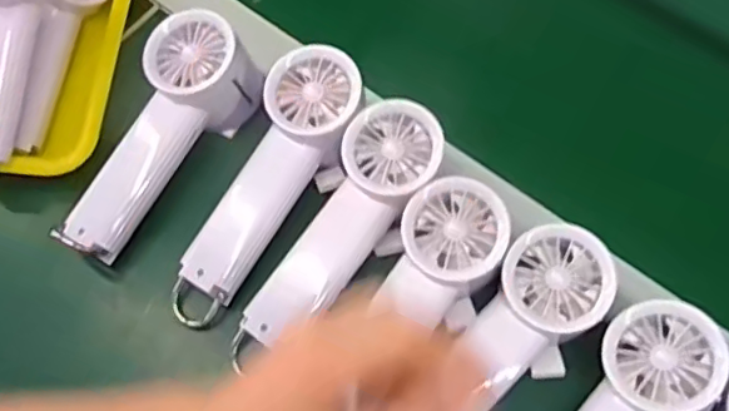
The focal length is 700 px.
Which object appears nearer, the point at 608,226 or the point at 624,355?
the point at 624,355

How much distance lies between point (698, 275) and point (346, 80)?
1.554 feet

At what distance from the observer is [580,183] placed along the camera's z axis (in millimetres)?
789

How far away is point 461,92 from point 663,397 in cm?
48.9

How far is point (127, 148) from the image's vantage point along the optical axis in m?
0.47

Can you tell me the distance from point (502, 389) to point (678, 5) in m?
0.51

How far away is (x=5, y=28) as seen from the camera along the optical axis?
47.6cm

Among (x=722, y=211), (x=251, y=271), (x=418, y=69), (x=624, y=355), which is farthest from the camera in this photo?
(x=418, y=69)

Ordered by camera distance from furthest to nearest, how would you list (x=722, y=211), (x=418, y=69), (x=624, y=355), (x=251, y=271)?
1. (x=418, y=69)
2. (x=722, y=211)
3. (x=251, y=271)
4. (x=624, y=355)

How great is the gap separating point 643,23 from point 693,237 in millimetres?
232

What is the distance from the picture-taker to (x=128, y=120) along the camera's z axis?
47.2 cm

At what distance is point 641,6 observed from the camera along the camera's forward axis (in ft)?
2.42

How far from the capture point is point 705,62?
0.72 m

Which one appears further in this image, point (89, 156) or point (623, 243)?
point (623, 243)

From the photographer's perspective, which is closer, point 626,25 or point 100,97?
point 100,97

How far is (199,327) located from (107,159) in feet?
0.43

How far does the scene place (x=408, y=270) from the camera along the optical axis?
43.0cm

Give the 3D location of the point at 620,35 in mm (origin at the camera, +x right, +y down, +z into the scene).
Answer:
(275, -182, 750)

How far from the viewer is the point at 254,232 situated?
45.7cm

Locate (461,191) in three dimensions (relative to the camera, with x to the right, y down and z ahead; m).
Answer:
(0.058, -0.009, 0.421)

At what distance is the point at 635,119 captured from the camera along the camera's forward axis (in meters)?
0.76

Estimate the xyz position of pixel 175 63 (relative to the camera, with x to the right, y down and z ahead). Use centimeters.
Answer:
(-12.6, -9.5, 46.6)

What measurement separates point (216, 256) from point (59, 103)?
18.3cm
